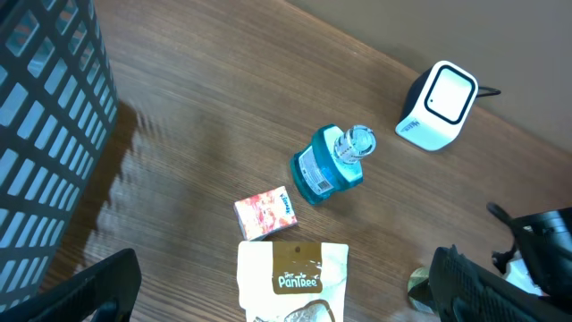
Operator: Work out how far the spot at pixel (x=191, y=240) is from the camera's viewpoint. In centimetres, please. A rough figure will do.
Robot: Around 38 centimetres.
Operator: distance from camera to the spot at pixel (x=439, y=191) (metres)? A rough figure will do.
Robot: It's about 0.50 metres away.
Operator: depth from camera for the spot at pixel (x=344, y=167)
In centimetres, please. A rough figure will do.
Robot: Somewhere near 31 centimetres.
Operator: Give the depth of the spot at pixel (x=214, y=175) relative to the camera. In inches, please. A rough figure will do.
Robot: Maybe 16 inches.
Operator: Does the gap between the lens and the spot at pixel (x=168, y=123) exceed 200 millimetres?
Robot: yes
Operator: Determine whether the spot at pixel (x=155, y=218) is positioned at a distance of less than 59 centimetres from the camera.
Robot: yes
